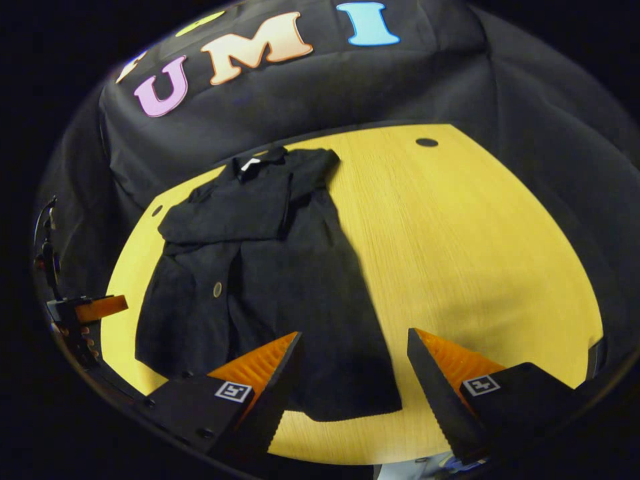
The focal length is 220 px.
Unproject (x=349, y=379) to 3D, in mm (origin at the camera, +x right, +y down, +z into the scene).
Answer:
(23, 144, 163)

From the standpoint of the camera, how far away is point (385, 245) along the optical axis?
10.71 inches

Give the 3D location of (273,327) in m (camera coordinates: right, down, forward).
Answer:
(-0.052, 0.104, 0.217)

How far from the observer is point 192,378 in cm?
6.6

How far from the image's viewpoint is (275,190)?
383 mm

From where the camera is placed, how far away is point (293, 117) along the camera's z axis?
2.229ft

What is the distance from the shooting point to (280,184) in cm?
39.2

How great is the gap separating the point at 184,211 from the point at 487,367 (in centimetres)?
57.6

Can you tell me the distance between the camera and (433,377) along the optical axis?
7.5 cm

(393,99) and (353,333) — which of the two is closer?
(353,333)

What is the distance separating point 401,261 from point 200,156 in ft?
2.99

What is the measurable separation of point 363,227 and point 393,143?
1.081ft

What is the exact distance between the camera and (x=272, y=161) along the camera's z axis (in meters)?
0.48

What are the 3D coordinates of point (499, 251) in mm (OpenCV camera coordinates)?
(227, 9, 212)

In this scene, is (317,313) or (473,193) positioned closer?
(317,313)

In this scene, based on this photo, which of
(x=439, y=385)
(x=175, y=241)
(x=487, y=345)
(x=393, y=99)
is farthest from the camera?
(x=393, y=99)

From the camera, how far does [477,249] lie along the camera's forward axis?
0.741 ft

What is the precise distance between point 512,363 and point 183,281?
0.45 meters

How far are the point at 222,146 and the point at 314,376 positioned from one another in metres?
0.90

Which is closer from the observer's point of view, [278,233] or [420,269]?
[420,269]

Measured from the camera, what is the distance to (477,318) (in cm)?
16.9

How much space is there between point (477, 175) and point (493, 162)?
0.09 metres

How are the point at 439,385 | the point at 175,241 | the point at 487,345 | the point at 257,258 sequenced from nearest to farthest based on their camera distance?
the point at 439,385 < the point at 487,345 < the point at 257,258 < the point at 175,241
